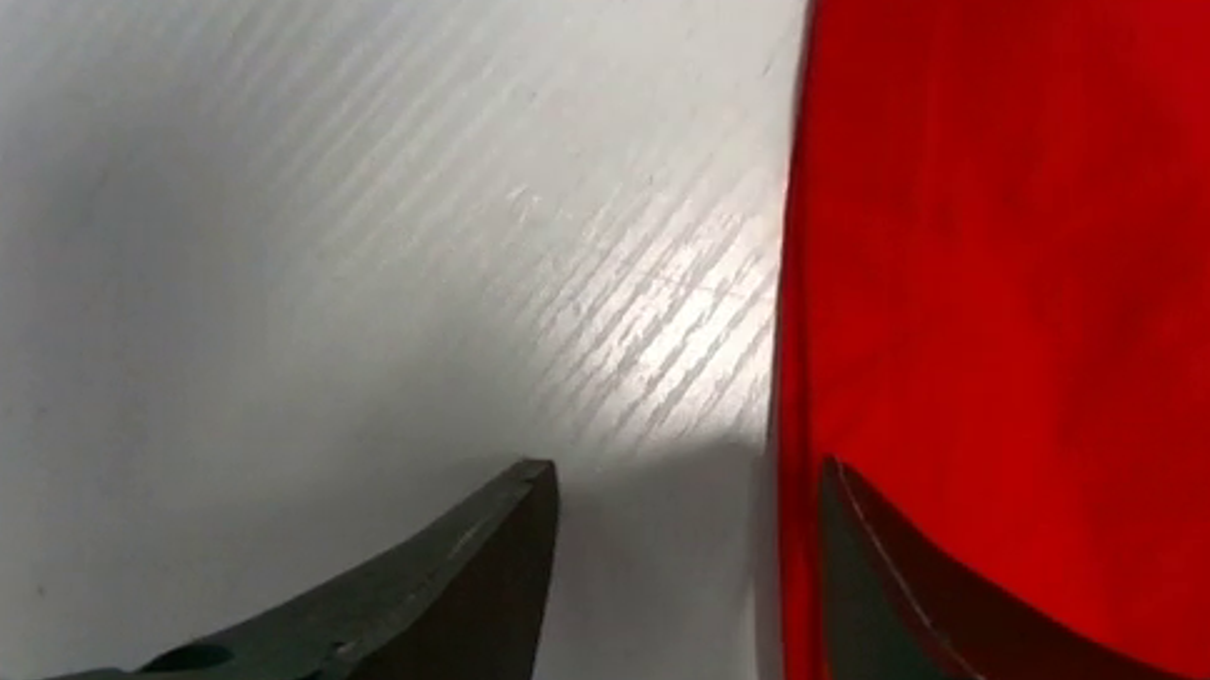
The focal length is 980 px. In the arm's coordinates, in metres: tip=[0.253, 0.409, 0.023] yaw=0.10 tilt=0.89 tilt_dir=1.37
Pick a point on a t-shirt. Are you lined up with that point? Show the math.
T-shirt: pixel (1171, 211)
Where the gripper would land if it went straight down: (666, 478)
Gap right in the picture ≈ 0.077 m
Gap up in the picture ≈ 0.044 m
Picture right, in the arm's axes = (cos(yaw), sin(yaw)) = (cos(0.10), sin(0.10)) = (0.995, 0.100)
Picture up, in the arm's axes = (-sin(yaw), cos(yaw)) = (-0.100, 0.995)
Move = gap right × picture right + gap up × picture up = 0.077 × (0.995, 0.100) + 0.044 × (-0.100, 0.995) = (0.072, 0.051) m
New position = tip + move = (0.253, 0.409) + (0.072, 0.051) = (0.325, 0.460) m
Length of the move = √(0.072² + 0.051²) = 0.088 m
Lined up (within 0.02 m)? 0.088 ≥ 0.02, so no
